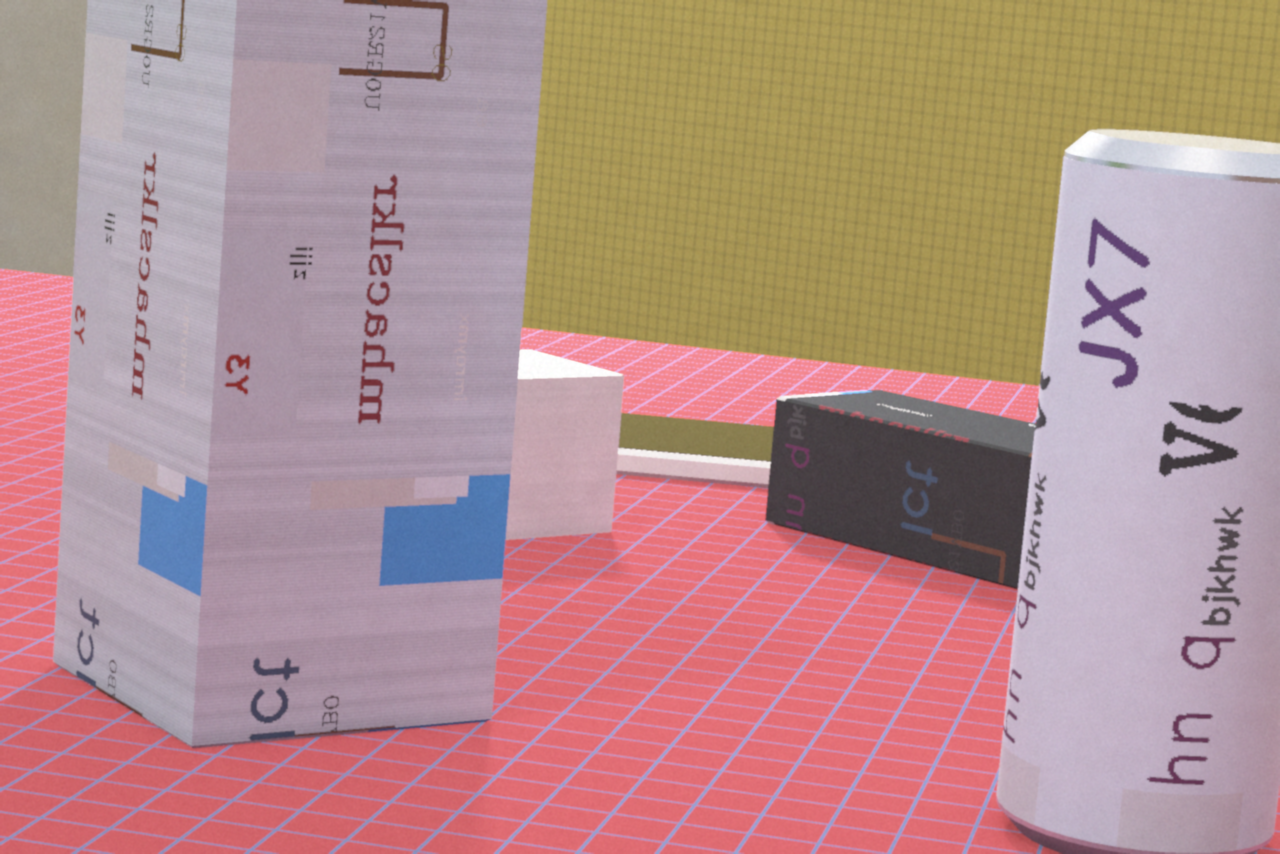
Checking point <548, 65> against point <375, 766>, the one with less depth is point <375, 766>.
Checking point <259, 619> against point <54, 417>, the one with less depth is point <259, 619>.
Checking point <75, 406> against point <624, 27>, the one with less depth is point <75, 406>.
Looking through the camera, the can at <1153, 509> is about 55 centimetres away.
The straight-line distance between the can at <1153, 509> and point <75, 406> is 23 centimetres.
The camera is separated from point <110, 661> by 62 centimetres.
